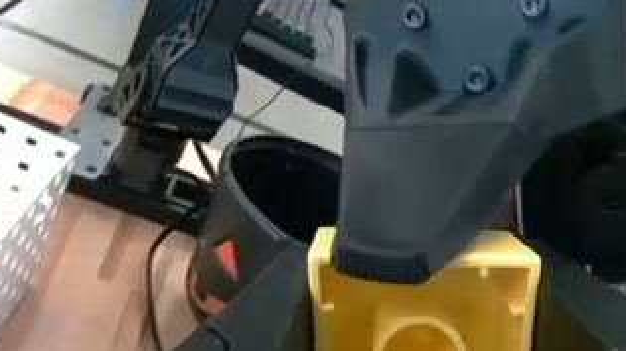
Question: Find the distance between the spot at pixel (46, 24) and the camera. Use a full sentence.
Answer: The spot at pixel (46, 24) appears at a camera distance of 274.6 cm.

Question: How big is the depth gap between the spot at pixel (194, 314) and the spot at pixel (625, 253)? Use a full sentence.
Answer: Seen from the camera, the spot at pixel (194, 314) lies further off than the spot at pixel (625, 253) by about 35.7 cm.

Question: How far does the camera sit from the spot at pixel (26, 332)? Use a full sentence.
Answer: The distance between the lens and the spot at pixel (26, 332) is 44.9 cm.

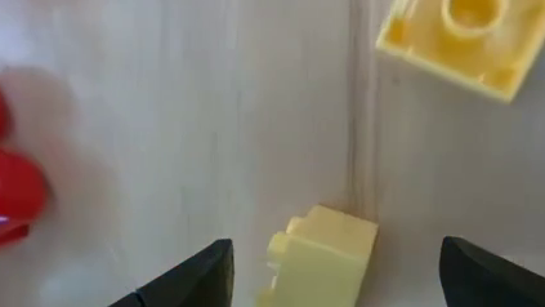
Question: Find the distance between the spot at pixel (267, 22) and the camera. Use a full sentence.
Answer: The spot at pixel (267, 22) appears at a camera distance of 12.3 cm.

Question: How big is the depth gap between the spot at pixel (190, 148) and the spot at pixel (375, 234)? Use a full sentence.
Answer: Seen from the camera, the spot at pixel (190, 148) lies further off than the spot at pixel (375, 234) by about 2.1 cm.

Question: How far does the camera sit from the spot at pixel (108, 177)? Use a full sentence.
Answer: The distance between the lens and the spot at pixel (108, 177) is 14.5 cm.

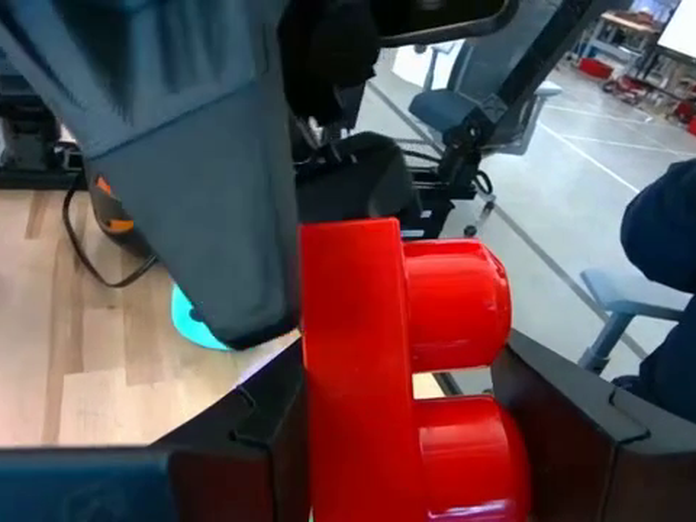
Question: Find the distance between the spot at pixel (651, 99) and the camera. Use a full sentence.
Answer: The spot at pixel (651, 99) appears at a camera distance of 485.6 cm.

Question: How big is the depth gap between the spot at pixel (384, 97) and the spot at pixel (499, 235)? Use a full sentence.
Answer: Seen from the camera, the spot at pixel (384, 97) lies further off than the spot at pixel (499, 235) by about 70.3 cm.

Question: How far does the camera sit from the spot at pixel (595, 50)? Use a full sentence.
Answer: The distance between the lens and the spot at pixel (595, 50) is 526.3 cm.

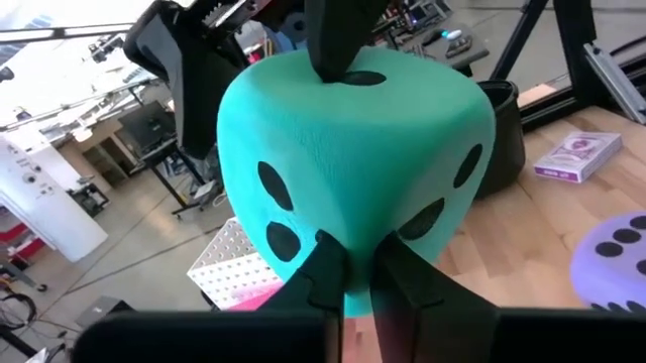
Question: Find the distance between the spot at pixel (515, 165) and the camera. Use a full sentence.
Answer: The spot at pixel (515, 165) appears at a camera distance of 47.2 cm.

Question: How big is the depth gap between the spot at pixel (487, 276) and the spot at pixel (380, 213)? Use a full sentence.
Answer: Seen from the camera, the spot at pixel (487, 276) lies further off than the spot at pixel (380, 213) by about 29.6 cm.

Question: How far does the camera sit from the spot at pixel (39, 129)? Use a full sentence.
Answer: The distance between the lens and the spot at pixel (39, 129) is 441.5 cm.

